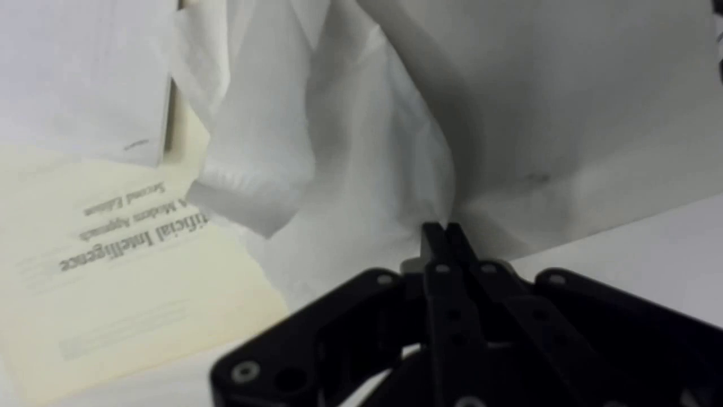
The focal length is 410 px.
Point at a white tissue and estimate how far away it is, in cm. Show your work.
Pixel: (327, 173)
Edge pixels: (202, 173), (416, 90)
Size in the image = sqrt((416 - 202)^2 + (173 - 90)^2) = 230 px
True size ≈ 8.9 cm
Distance = focal length * true size / size in the image = 410 * 8.9 / 230 = 15.9 cm
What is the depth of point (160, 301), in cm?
20.6
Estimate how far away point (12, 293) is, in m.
0.201
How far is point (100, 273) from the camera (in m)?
0.202
